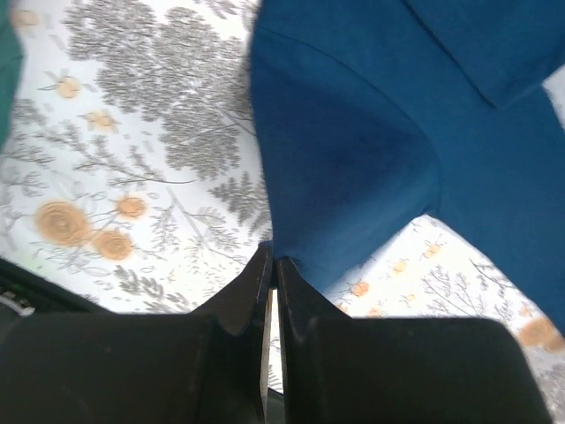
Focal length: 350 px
**what depth is pixel (363, 94) at
Use centimetres. Write numbers in words.**
twenty-five centimetres

**Kindly provide the distance between pixel (363, 94) and pixel (524, 235). Use centimetres. Write numbers in words.**
twenty-one centimetres

**the depth at pixel (171, 305) in centimetres? Write numbers in words.**
thirty-two centimetres

**At what distance from the camera does pixel (35, 27) appear in centimetres? Write numbers in words.**
twenty-one centimetres

**How far is pixel (524, 235) from me, looking through this camera in centimetres? Write numbers in words.**
thirty-one centimetres

